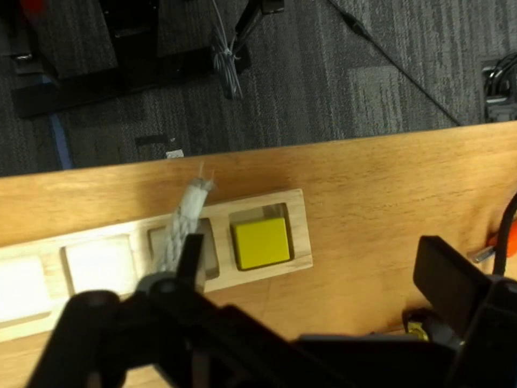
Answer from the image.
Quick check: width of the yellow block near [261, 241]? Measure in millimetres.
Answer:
Close to 34 mm.
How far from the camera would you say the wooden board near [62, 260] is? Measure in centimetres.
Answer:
That's 23.6 cm.
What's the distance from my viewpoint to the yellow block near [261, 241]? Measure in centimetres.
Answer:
It's roughly 24.8 cm from the lens.
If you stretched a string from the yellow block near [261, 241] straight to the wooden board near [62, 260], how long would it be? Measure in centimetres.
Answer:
My estimate is 12.0 cm.
